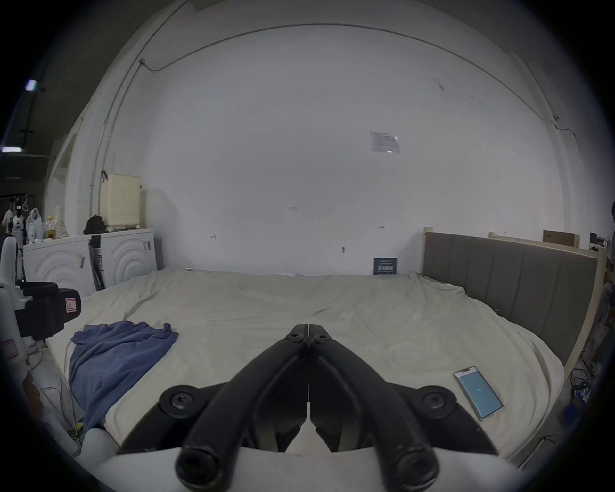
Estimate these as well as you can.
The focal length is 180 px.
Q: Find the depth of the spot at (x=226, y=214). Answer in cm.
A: 127.2
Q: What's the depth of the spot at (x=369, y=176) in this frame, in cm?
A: 116.5
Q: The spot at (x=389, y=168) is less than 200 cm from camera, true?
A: yes
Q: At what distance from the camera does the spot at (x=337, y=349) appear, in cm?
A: 7.8
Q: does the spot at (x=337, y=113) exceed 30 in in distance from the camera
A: yes
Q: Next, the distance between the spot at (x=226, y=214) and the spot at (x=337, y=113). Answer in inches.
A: 44.4
